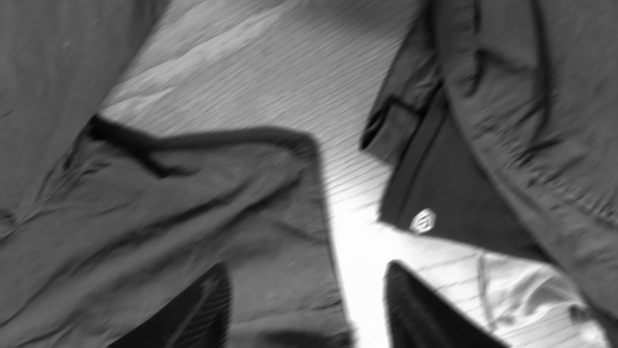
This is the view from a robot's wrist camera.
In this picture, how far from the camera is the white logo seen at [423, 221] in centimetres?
24.5 cm.
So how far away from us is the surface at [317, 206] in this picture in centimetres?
26.4 cm.
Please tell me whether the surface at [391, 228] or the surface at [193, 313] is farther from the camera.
The surface at [391, 228].
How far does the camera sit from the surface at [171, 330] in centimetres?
5.9 cm.
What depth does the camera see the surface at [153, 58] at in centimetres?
26.4 cm.
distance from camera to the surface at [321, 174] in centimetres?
26.1 cm.
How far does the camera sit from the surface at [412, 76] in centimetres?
23.2 cm.
